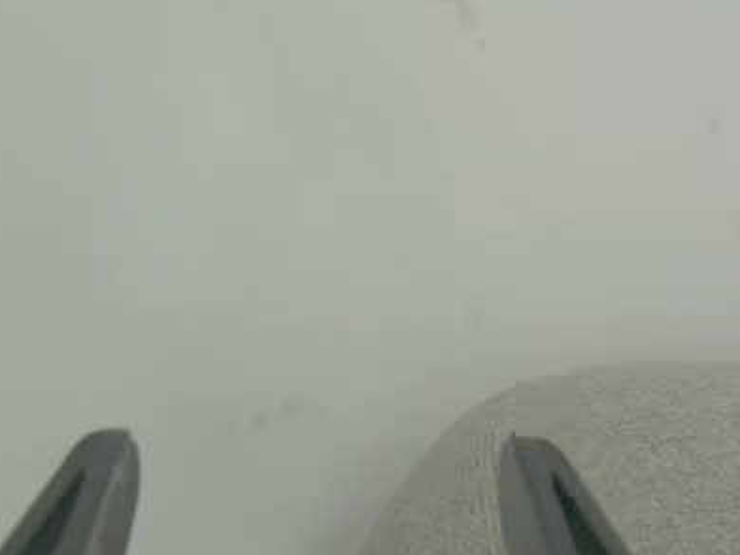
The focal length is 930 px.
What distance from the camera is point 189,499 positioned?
1.668 ft

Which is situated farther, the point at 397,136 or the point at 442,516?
the point at 397,136

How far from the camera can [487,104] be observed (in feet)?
1.385

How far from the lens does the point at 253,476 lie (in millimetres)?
502

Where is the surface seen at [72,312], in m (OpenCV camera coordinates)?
(-0.149, 0.017, 0.459)

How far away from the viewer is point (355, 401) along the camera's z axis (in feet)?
1.586

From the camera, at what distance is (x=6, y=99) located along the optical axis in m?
0.415

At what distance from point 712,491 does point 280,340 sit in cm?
26.1

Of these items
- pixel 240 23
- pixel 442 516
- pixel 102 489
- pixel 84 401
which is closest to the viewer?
pixel 102 489

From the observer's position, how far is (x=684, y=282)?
0.459m

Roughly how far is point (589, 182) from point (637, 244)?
4.0 centimetres

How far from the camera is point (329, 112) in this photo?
422 millimetres

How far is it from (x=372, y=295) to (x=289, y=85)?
0.107 metres

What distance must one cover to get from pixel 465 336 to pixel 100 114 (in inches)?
7.93

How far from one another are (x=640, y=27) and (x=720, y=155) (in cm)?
7.0

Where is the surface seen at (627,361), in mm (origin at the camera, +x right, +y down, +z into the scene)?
(130, 43, 476)

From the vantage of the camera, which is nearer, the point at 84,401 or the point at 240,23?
the point at 240,23

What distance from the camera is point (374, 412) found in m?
0.487

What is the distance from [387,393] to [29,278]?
18.8cm

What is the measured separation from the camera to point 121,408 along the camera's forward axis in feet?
1.580

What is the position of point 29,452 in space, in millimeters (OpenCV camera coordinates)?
(-187, 95, 493)

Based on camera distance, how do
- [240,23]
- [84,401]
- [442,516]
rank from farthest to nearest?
1. [84,401]
2. [240,23]
3. [442,516]

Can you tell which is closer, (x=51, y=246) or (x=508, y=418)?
(x=508, y=418)
